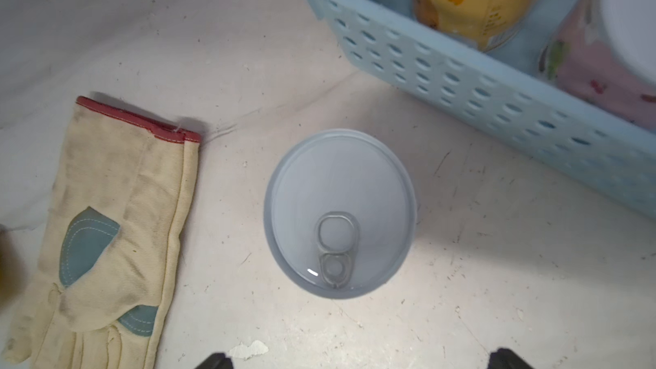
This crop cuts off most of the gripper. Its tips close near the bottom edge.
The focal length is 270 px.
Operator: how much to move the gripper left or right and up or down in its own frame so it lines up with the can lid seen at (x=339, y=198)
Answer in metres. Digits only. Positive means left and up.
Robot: [0.010, 0.033]
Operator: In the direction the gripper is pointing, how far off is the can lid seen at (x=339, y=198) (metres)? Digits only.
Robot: 0.058
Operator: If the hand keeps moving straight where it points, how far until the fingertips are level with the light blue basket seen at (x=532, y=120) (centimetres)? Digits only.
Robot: 6.2
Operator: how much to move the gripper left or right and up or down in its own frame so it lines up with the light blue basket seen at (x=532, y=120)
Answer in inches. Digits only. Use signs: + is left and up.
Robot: [-3.0, 2.6]
